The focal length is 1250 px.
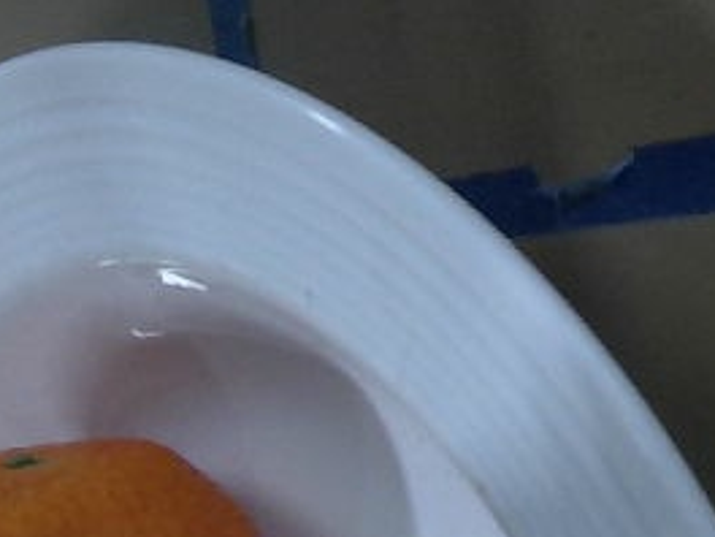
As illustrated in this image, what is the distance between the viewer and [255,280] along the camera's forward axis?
0.573 ft

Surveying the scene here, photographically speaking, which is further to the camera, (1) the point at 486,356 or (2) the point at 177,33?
(2) the point at 177,33

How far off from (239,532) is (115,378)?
0.119 ft

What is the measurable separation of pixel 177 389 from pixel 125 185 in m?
0.043

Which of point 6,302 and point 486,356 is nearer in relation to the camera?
point 486,356

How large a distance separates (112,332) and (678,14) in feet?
0.356

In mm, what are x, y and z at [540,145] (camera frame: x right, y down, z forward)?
(25, -17, 170)

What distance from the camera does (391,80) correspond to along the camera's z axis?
0.613ft

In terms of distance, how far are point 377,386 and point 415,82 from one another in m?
0.044

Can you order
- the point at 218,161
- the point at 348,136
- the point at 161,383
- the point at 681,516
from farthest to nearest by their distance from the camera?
the point at 161,383, the point at 218,161, the point at 348,136, the point at 681,516

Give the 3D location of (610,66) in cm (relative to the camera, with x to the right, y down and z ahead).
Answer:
(3.3, -2.6, 16.1)

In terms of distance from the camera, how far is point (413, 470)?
18.3cm

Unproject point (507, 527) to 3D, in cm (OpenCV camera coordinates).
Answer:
(1.8, 3.1, 14.9)

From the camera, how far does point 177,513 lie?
0.642 ft

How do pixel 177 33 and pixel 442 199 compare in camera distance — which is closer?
pixel 442 199

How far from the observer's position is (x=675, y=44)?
15.4 centimetres

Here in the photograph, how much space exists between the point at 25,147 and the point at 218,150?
0.044m

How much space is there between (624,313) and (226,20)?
85 millimetres

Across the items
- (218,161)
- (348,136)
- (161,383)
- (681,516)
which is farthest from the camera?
(161,383)

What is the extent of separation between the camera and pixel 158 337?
0.208 meters

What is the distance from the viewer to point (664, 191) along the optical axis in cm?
15.8

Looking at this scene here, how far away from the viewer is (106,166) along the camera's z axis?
18.8 centimetres

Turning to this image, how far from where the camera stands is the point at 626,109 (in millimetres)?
160
